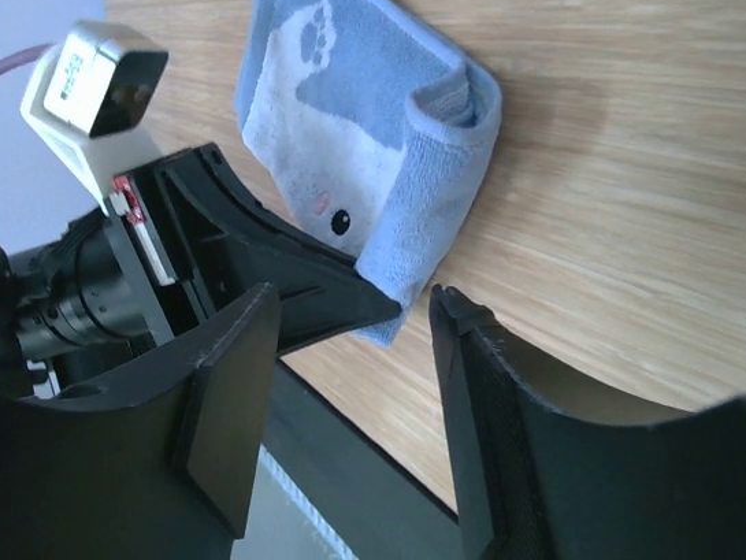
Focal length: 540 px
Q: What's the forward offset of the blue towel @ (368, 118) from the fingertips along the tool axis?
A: Around 12.8 cm.
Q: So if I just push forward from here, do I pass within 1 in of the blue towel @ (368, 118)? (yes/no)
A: No.
